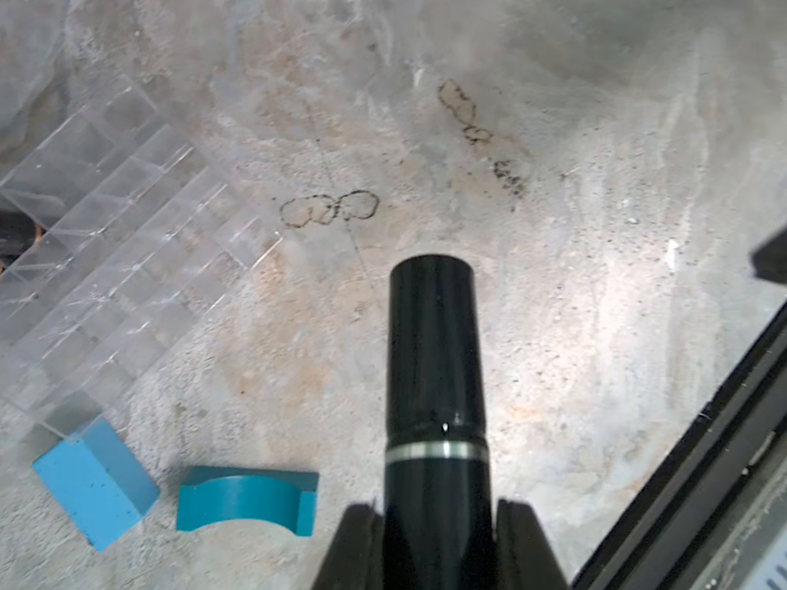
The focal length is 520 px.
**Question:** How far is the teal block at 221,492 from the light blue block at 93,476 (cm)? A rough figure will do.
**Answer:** About 7 cm apart.

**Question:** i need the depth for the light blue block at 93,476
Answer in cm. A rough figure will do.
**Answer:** 28 cm, roughly.

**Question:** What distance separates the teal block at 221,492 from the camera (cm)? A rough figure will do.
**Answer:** Estimated at 30 cm.

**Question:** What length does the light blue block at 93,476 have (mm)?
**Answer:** Around 56 mm long.

